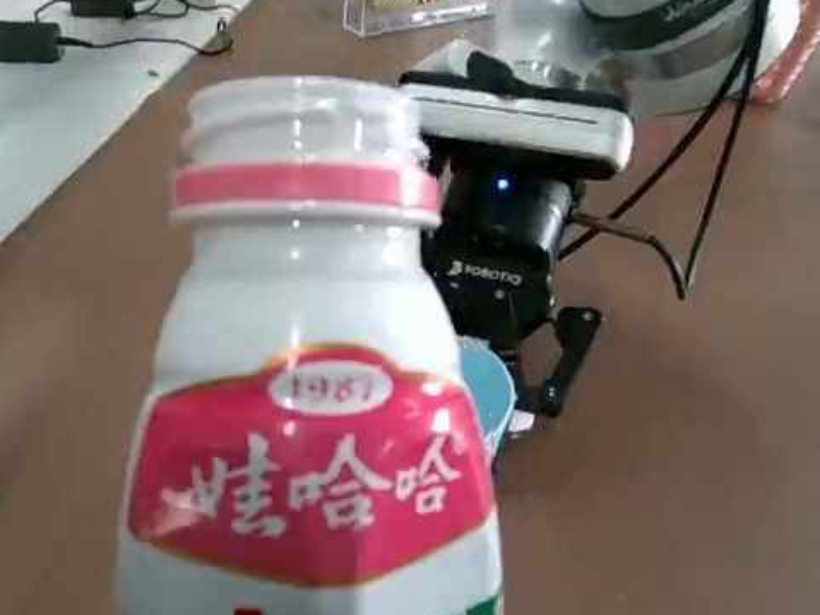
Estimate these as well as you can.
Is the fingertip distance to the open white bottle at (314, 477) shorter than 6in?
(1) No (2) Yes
(2)
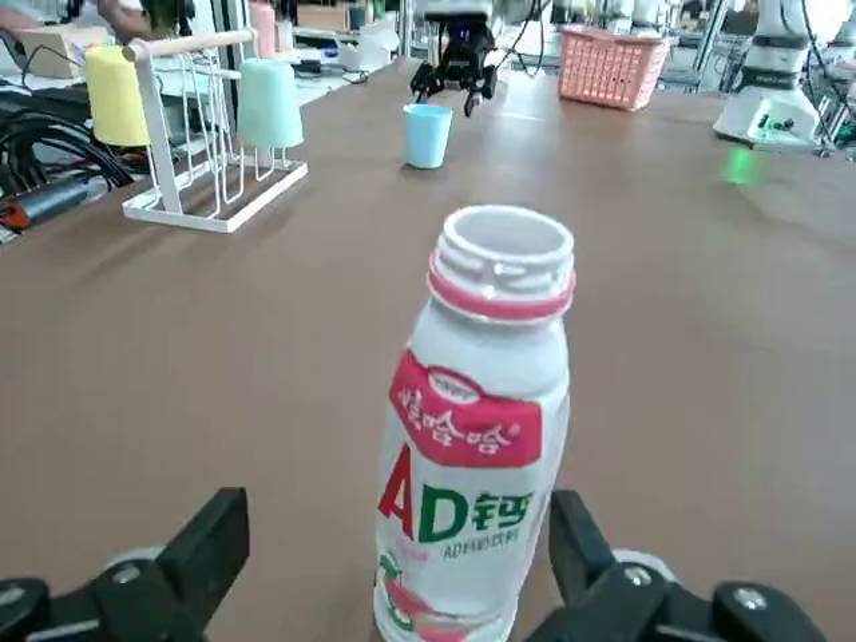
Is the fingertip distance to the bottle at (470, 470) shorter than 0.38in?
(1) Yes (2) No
(2)
